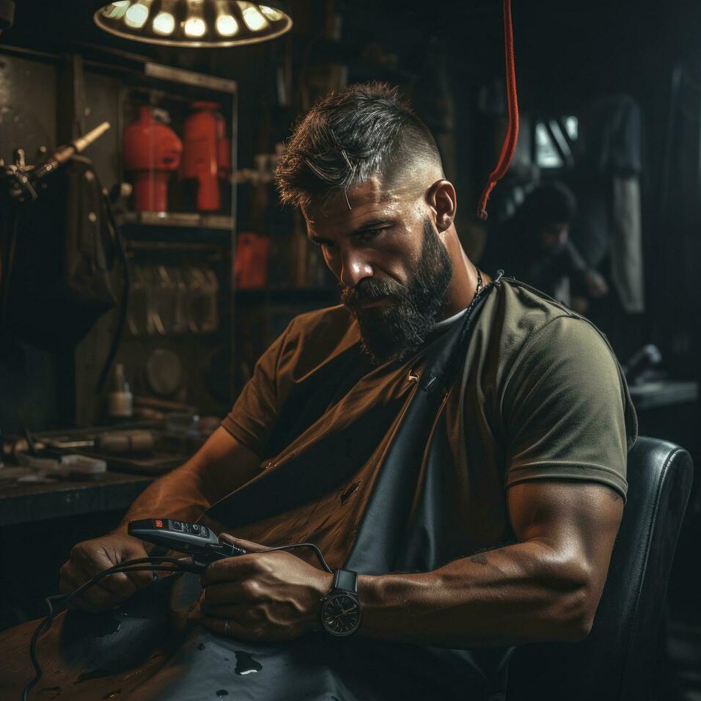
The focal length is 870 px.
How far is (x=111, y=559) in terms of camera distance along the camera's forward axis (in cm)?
158

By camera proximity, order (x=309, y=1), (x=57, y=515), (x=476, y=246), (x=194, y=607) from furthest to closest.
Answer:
(x=476, y=246)
(x=309, y=1)
(x=57, y=515)
(x=194, y=607)

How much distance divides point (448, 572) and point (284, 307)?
9.02 ft

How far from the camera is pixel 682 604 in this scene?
4.58 metres

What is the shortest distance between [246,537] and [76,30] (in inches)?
86.8

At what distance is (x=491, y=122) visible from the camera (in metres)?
5.73

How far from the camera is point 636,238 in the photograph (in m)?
5.61

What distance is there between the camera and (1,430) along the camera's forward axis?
9.88ft

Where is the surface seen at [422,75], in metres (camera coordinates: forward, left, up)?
(5.14, -0.43, 1.63)

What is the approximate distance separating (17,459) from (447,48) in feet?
14.1

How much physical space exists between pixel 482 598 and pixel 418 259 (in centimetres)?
65

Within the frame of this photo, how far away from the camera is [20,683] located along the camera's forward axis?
4.56 ft

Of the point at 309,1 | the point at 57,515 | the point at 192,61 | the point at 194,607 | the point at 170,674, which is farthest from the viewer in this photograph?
the point at 309,1

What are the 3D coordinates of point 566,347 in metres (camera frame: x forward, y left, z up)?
(1.40, -0.35, 0.01)

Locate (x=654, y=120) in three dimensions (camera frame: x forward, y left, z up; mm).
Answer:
(5755, -2020, 1528)

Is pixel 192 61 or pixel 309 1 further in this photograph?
pixel 309 1

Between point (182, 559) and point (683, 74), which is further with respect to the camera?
point (683, 74)

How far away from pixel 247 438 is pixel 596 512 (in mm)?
852

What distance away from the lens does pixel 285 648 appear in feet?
4.28

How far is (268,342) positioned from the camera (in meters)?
3.84

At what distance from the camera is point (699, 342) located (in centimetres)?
539

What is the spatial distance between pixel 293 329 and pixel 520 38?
4.77 meters

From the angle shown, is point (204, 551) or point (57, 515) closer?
point (204, 551)
